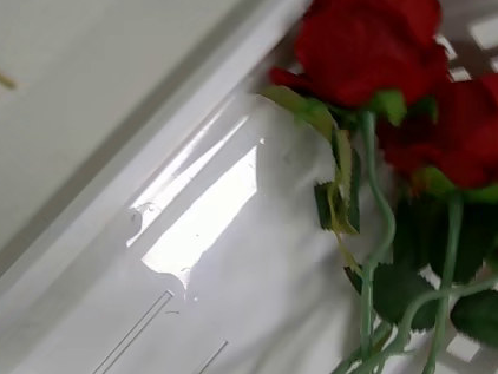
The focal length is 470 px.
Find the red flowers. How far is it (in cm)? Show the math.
Pixel: (373, 43)
Edge pixels: (295, 41), (437, 30)
Size in the image = sqrt((437 - 295)**2 + (41 - 30)**2) = 142 px
Physical size ~ 6.7 cm
Distance = focal length * physical size / size in the image = 470 * 6.7 / 142 = 22.2 cm
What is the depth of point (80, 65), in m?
0.24
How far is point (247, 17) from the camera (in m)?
0.26
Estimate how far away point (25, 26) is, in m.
0.23
